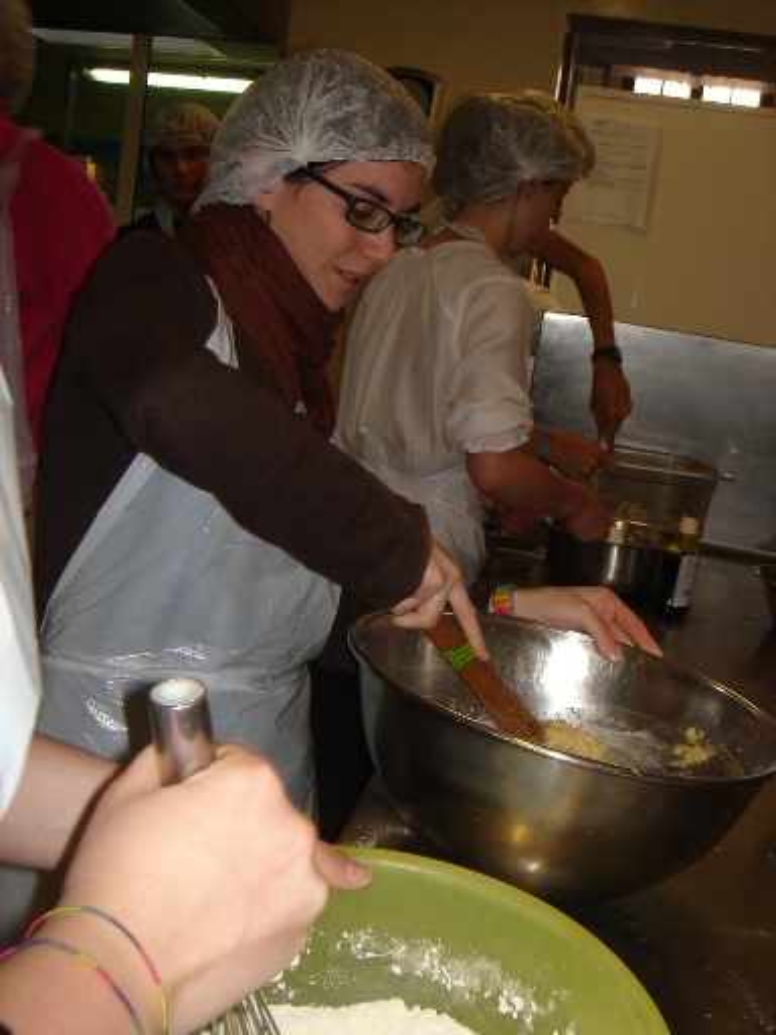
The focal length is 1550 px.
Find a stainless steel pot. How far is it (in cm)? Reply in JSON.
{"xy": [657, 488], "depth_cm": 278.3}
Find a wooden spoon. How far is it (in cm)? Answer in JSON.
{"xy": [486, 684], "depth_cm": 157.3}
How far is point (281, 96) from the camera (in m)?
1.835
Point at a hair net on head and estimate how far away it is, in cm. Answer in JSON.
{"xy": [314, 124], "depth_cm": 180.4}
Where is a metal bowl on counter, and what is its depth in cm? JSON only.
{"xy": [611, 558], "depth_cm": 248.2}
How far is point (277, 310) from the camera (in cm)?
178.2
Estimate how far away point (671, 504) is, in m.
2.779
